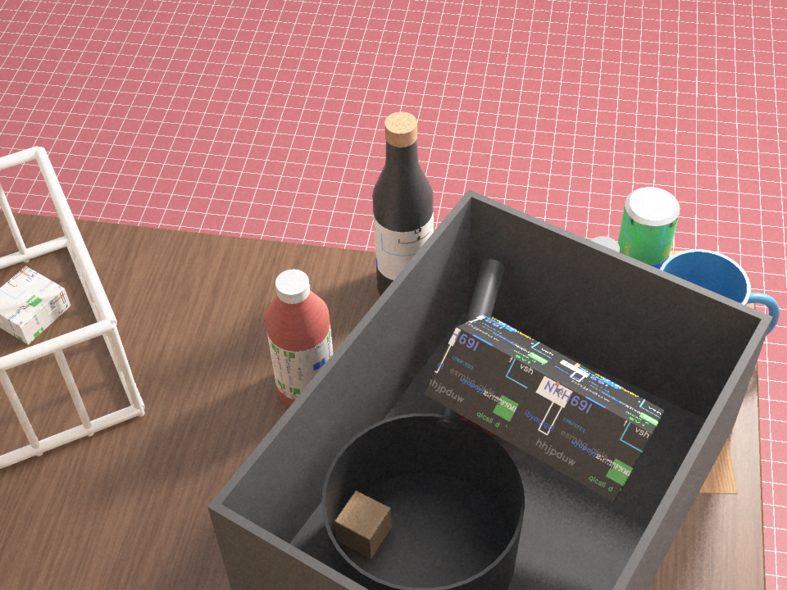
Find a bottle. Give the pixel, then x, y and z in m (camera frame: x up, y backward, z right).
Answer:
[297,334], at (-0.036, -1.074, -0.088)

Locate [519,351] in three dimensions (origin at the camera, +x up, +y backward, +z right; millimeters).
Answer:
(-47, -964, 103)

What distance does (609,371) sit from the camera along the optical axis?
1.171 m

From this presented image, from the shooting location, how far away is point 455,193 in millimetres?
2233

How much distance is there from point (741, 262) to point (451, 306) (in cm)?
108.2

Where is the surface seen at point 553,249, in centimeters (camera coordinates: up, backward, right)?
(4.2, -109.2, 14.9)

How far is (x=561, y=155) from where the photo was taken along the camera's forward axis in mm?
2294

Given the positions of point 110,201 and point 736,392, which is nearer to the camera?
point 736,392

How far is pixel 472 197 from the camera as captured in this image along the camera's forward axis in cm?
110.6

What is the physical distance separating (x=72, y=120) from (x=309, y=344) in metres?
1.486

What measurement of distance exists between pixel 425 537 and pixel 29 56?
6.024ft

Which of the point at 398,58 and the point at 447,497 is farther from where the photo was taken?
the point at 398,58

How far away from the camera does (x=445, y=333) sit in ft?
3.950

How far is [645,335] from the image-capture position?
1103mm

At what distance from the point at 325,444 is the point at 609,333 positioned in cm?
29.8

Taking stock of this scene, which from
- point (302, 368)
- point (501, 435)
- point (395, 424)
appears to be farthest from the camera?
point (302, 368)

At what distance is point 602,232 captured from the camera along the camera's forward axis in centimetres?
216.0

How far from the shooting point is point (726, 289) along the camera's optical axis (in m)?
1.159
